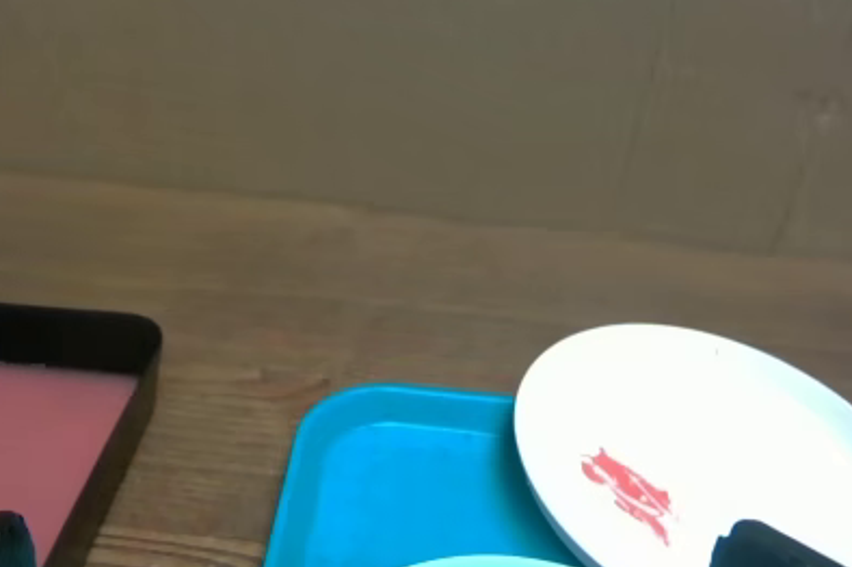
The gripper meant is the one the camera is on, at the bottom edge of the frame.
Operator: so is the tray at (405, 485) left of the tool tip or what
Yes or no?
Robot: No
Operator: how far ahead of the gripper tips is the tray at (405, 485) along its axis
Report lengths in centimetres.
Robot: 18.8
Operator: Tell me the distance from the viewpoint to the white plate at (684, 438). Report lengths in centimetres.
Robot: 36.4
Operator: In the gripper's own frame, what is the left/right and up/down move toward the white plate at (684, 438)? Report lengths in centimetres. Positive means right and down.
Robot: 16.0, 15.1
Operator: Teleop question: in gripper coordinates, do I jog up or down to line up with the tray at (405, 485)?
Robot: down
